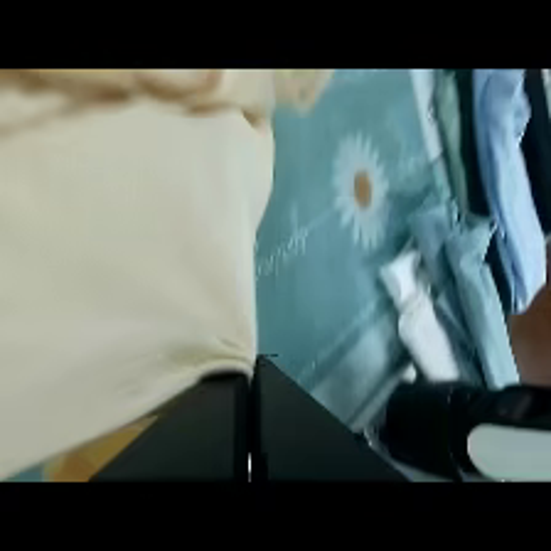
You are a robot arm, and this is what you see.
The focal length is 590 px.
sensor-to-pixel (429, 384) distance: 63.7 cm.
pixel (296, 372) distance from lens: 56.7 cm.
pixel (478, 232) vs pixel (308, 279) nearer: Pixel (308, 279).
distance camera to pixel (429, 109): 83.4 cm.
pixel (382, 205) observed depth: 72.3 cm.
pixel (421, 375) distance from viewpoint: 71.4 cm.
